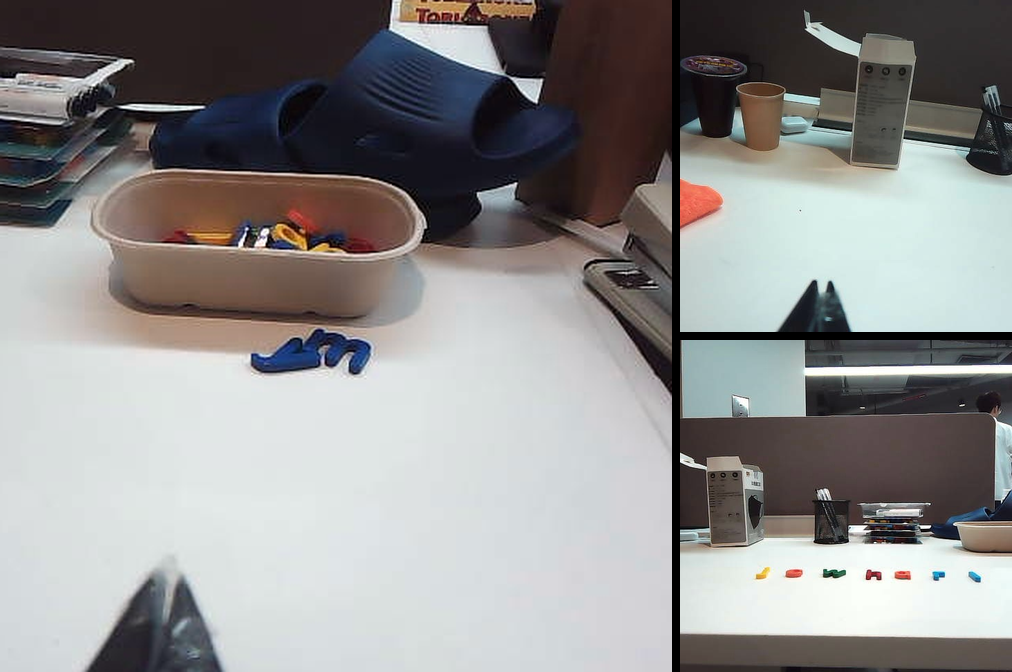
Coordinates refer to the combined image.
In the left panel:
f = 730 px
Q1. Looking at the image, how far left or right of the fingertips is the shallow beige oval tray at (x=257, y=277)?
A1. Right: 1.5 centimetres.

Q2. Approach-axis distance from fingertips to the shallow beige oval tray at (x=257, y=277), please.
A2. Approximately 28.6 centimetres.

